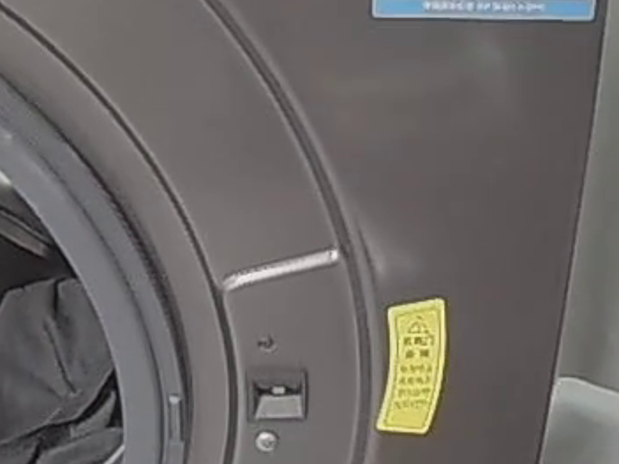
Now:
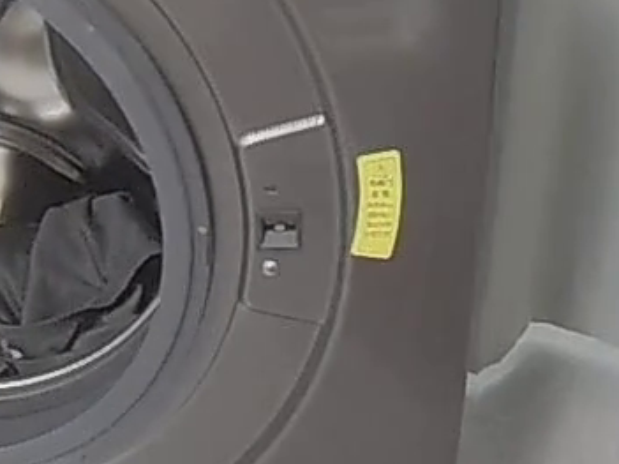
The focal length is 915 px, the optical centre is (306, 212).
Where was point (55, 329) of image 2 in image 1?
[12, 450]
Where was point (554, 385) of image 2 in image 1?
[587, 455]
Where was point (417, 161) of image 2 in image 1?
[467, 303]
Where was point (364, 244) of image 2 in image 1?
[394, 416]
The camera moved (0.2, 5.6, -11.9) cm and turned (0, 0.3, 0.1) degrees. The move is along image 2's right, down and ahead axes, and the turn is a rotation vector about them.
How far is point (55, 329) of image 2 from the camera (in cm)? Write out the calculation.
Same point in image 1: (12, 450)
Lens distortion: too large to triangulate
Depth ≈ 63.1 cm
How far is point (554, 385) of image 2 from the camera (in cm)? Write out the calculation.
Same point in image 1: (587, 455)
Lens distortion: too large to triangulate
Depth ≈ 110.5 cm
